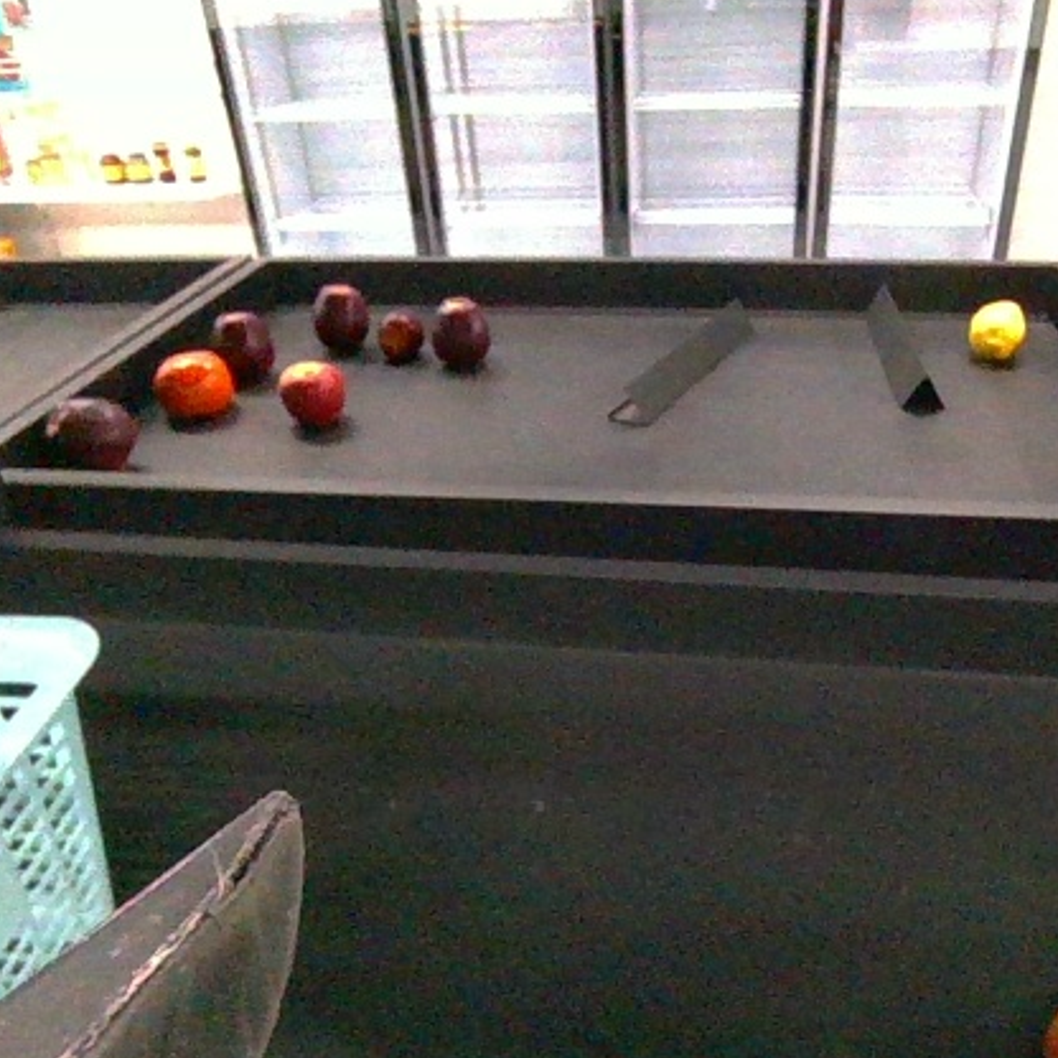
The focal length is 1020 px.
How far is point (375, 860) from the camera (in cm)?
60.6
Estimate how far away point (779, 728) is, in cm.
69.9
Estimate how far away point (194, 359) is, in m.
1.116
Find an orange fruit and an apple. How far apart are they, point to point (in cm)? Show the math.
Orange fruit: pixel (194, 387), depth: about 111.0 cm
Apple: pixel (314, 382), depth: about 108.2 cm
Difference across the image: about 14.1 cm
Depth difference = 111.0 - 108.2 = 2.8 cm
Total distance = sqrt(difference across the image^2 + depth difference^2) = sqrt(14.1^2 + 2.8^2) = 14.4 cm
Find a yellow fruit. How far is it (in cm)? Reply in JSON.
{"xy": [998, 331], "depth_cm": 119.8}
